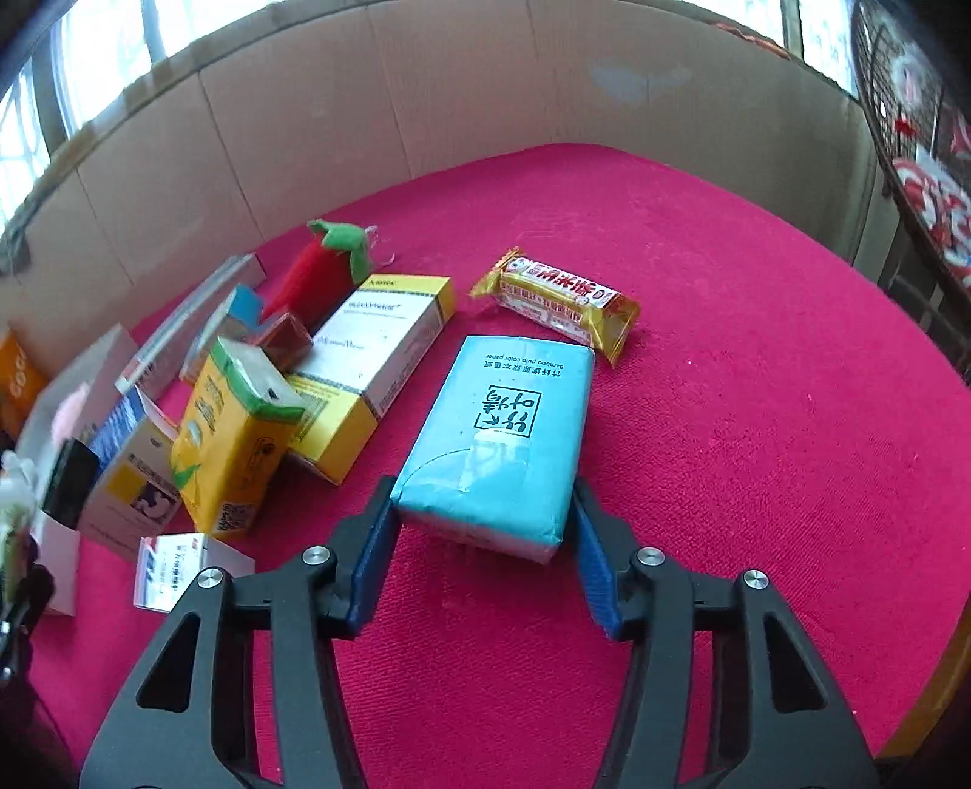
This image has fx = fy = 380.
### If the teal tissue pack at <487, 475> and the yellow tissue pack at <241, 420> swapped places, which one would move leftward in the picture, the teal tissue pack at <487, 475> or the yellow tissue pack at <241, 420>?
the teal tissue pack

### After mirroring the image horizontally, which of the two has the larger x coordinate, the yellow tissue pack at <241, 420> or the teal tissue pack at <487, 475>?
the yellow tissue pack

